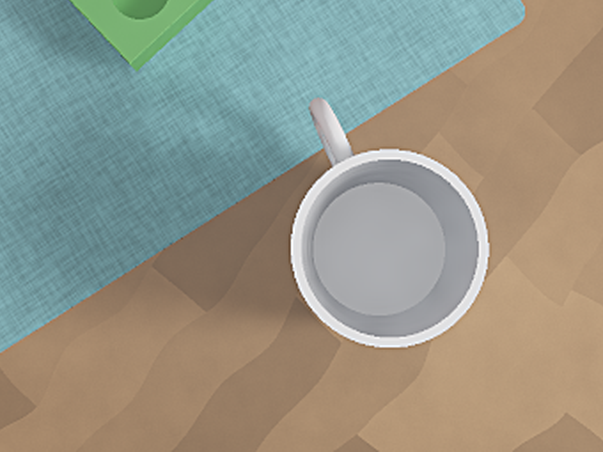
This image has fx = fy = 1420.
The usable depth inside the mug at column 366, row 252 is 3.9 inches.
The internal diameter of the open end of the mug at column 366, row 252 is 3.5 inches.
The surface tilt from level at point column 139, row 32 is 0°.
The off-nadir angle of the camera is 1°.
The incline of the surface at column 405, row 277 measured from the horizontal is 0°.
